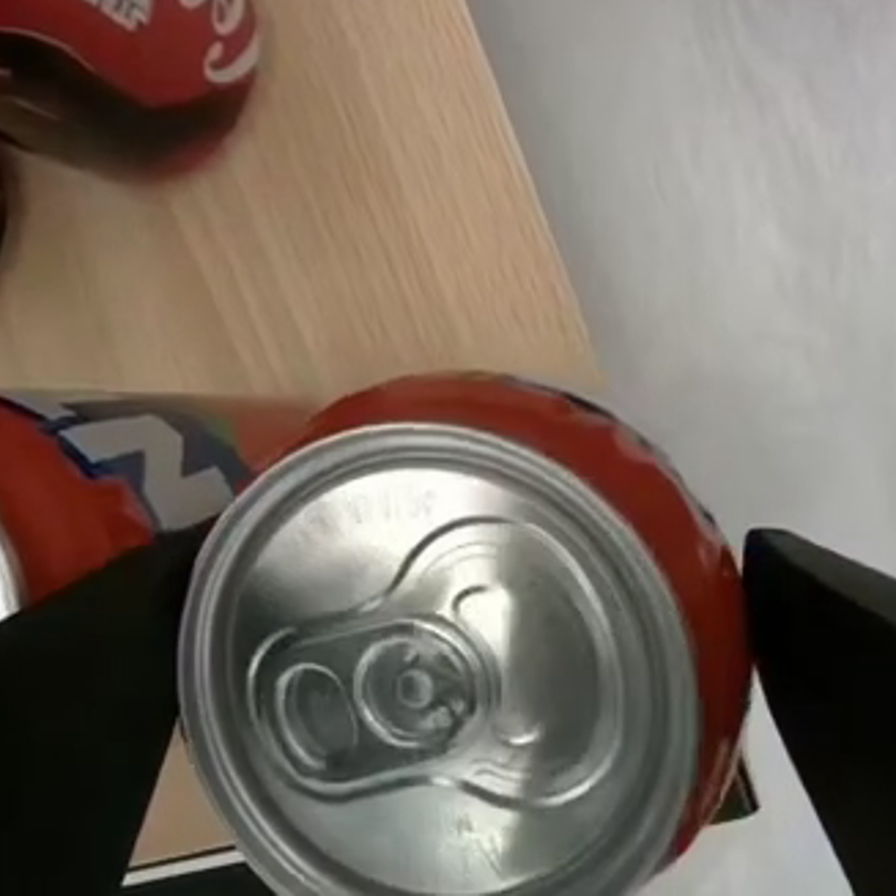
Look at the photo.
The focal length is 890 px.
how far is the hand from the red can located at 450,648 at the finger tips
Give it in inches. 0.9 inches
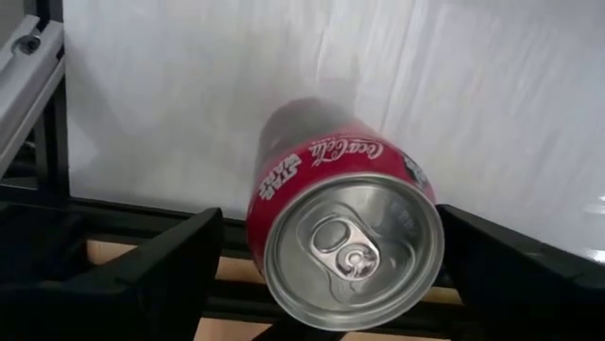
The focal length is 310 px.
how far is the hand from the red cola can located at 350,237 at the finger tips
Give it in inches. 0.8 inches
